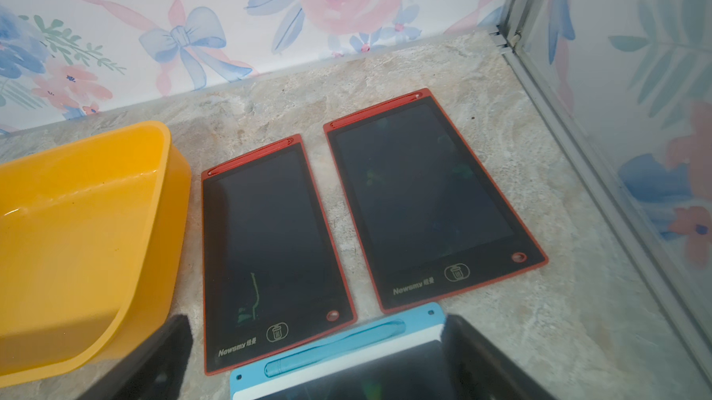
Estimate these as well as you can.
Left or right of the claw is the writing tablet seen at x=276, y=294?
Looks like left.
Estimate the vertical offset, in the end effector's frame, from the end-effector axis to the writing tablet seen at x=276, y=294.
It's 124 mm down in the gripper's frame.
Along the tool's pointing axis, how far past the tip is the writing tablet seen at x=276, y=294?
The writing tablet seen at x=276, y=294 is 124 mm ahead.
